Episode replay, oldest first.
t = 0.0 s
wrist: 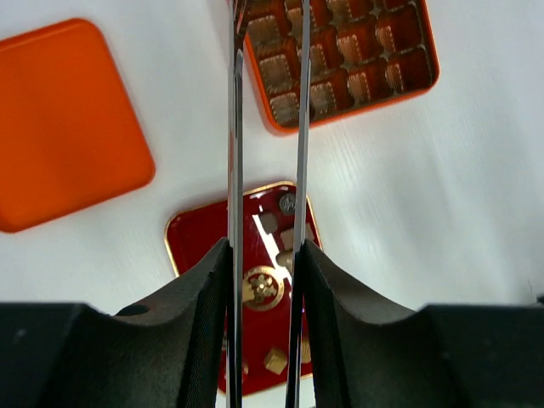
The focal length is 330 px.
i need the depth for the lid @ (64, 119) Its depth is about 355 mm.
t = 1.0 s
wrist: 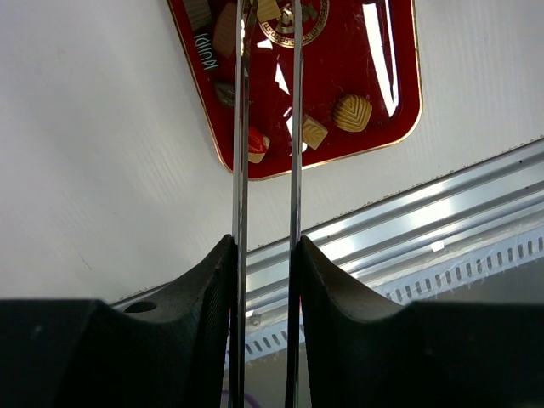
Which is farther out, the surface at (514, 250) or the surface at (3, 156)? The more distant is the surface at (514, 250).
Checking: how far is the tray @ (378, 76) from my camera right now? Looks like 269 mm.
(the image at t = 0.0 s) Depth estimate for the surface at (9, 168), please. About 355 mm from the camera.
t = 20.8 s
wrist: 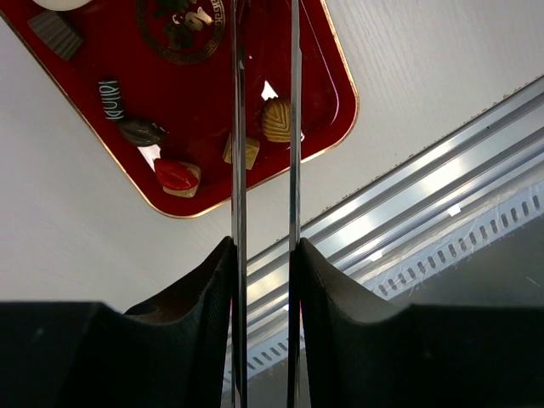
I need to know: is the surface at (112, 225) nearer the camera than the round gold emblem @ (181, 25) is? no
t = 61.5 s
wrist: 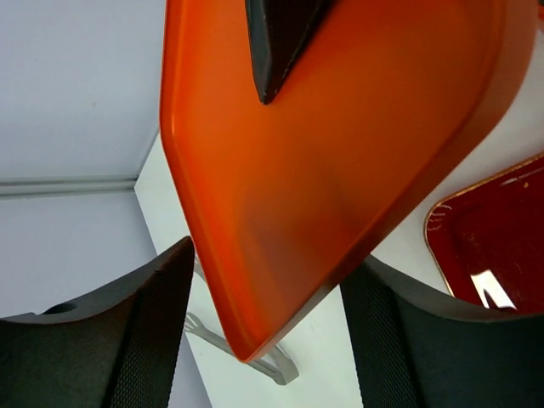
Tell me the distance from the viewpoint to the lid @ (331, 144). 105 mm, roughly.
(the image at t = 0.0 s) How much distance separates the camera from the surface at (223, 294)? It's roughly 111 mm from the lens.
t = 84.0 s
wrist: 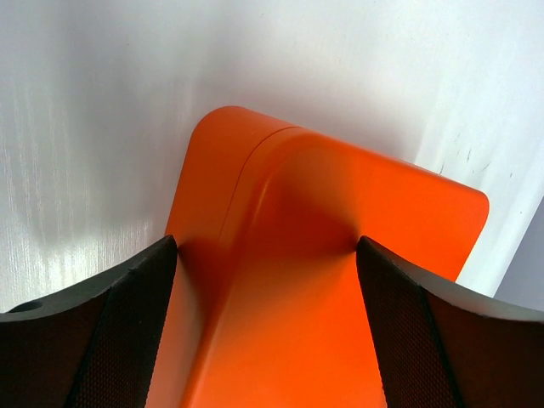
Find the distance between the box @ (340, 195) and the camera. The box @ (340, 195) sits about 127 mm away.
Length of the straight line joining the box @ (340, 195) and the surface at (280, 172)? About 30 mm apart.
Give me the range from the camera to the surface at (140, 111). Approximately 138 mm.
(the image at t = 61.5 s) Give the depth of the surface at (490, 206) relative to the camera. About 240 mm from the camera.
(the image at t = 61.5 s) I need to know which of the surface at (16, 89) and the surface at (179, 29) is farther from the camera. My answer is the surface at (16, 89).
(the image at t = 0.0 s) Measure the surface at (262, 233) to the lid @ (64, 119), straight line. Somewhere around 248 mm.
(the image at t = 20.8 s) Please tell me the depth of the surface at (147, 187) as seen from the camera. It's 241 mm away.
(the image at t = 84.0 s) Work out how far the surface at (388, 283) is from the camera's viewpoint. The camera is 109 mm from the surface at (388, 283).
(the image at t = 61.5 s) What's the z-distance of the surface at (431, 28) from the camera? It's about 72 mm away.
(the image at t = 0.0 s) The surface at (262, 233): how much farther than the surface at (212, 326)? by 302 mm
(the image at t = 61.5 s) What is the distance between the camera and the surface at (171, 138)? That's 248 mm.
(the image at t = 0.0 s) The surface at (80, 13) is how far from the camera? That's 345 mm.
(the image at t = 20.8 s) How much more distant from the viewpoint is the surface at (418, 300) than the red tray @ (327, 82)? It's 111 mm farther away.
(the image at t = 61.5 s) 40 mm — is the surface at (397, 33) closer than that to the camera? no
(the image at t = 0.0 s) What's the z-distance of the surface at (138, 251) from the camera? Approximately 383 mm.
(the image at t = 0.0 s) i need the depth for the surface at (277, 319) Its depth is about 410 mm.
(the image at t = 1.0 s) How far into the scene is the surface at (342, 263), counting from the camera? Estimated at 338 mm.
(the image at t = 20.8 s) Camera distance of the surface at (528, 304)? That's 365 mm.
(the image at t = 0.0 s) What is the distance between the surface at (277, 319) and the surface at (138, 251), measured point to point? It comes to 185 mm.
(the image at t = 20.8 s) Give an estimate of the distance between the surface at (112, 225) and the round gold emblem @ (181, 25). Around 160 mm.
